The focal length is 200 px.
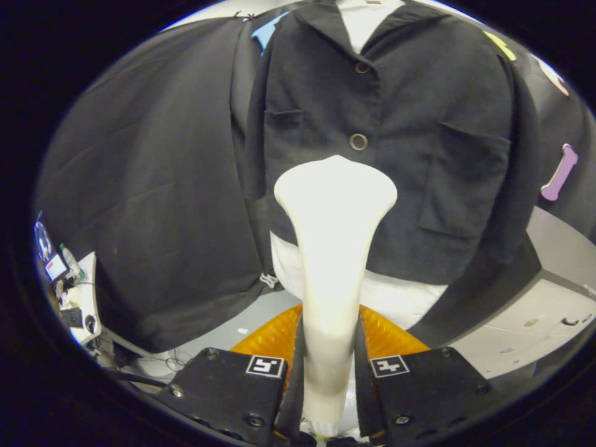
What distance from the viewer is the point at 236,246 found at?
1.03 m

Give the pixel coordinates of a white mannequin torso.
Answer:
(392, 295)

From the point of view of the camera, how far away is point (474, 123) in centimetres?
11.6

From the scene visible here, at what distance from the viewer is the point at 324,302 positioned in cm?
11.2

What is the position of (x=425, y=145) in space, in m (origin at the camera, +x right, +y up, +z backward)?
(0.128, 0.096, -0.162)

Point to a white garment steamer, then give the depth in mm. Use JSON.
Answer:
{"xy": [332, 248], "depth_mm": 126}

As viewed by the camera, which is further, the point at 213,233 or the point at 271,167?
the point at 213,233

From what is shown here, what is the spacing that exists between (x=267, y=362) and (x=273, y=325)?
0.144 ft

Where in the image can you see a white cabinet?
(541,311)

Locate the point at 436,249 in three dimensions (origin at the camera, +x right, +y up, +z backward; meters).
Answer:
(0.161, -0.036, -0.192)

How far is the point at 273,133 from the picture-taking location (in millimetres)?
256

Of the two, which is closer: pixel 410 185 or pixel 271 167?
pixel 410 185

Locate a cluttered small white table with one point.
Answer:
[76, 292]

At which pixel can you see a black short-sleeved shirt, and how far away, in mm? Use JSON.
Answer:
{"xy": [401, 155], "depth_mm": 181}

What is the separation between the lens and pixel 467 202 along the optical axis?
153 mm

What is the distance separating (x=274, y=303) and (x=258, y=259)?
0.35 m

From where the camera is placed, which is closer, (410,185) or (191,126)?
(410,185)

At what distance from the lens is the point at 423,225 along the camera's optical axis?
0.20 metres

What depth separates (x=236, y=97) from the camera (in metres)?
0.66

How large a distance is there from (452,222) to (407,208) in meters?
0.06

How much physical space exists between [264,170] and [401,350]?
0.32 meters

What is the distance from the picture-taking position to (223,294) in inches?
44.35
